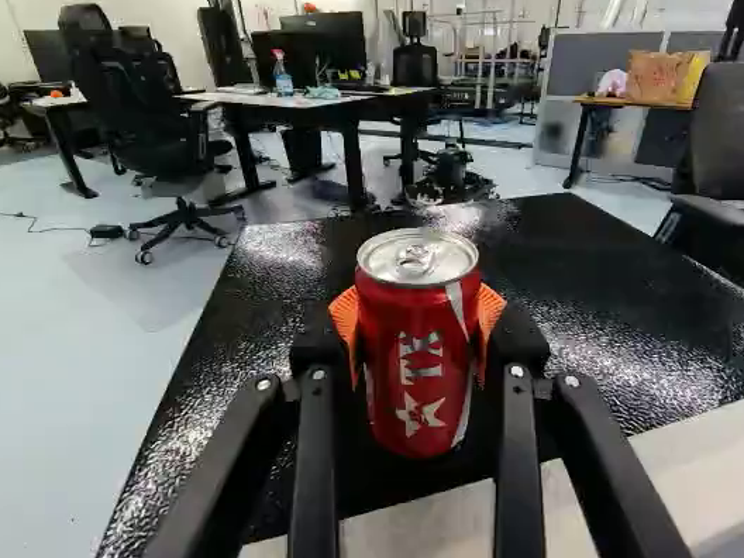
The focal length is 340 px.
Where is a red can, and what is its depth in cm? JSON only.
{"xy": [410, 368], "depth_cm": 14.9}
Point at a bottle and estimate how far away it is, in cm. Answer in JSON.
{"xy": [282, 79], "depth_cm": 187.0}
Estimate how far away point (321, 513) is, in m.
0.083
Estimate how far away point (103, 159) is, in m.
3.849
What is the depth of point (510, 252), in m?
0.361
